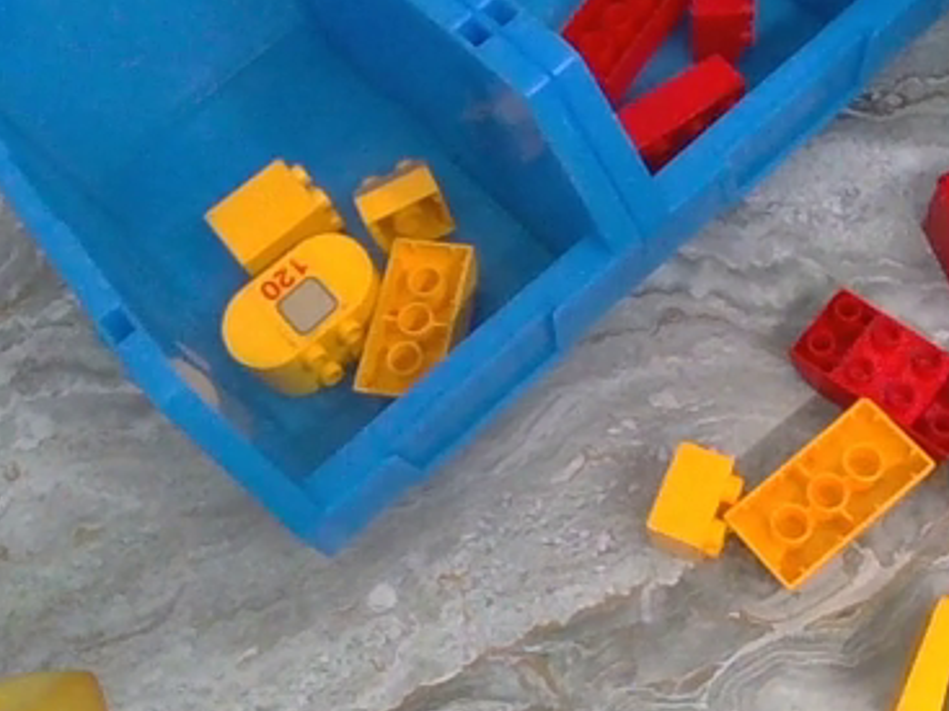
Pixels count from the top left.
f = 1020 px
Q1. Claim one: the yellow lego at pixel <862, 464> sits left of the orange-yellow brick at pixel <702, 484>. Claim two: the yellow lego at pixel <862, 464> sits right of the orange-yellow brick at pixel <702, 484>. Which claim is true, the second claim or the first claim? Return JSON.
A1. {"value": "the second claim"}

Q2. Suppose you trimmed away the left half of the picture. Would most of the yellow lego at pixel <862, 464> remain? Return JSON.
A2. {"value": "yes"}

